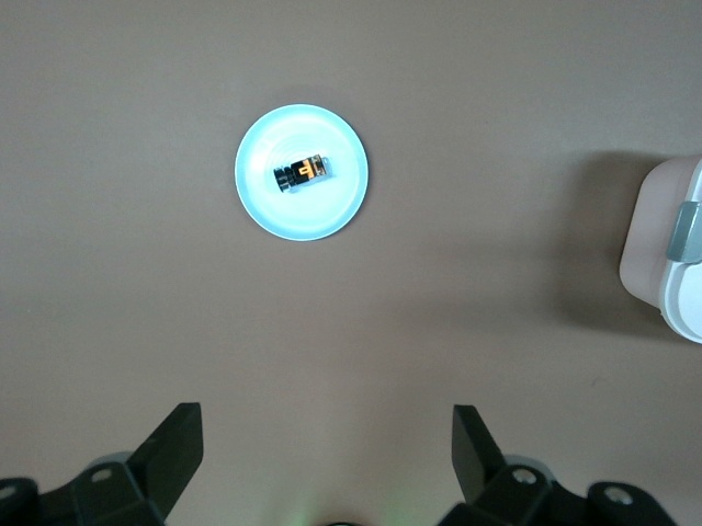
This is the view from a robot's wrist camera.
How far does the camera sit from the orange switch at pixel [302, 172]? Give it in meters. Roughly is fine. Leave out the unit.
0.57
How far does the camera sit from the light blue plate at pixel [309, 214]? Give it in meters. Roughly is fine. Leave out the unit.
0.61
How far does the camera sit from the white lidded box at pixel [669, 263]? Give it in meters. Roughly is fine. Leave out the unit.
0.46
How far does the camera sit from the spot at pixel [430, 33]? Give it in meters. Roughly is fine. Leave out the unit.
0.56
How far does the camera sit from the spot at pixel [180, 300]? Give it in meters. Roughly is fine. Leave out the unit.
0.65
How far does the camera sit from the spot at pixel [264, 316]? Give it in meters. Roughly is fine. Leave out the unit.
0.64
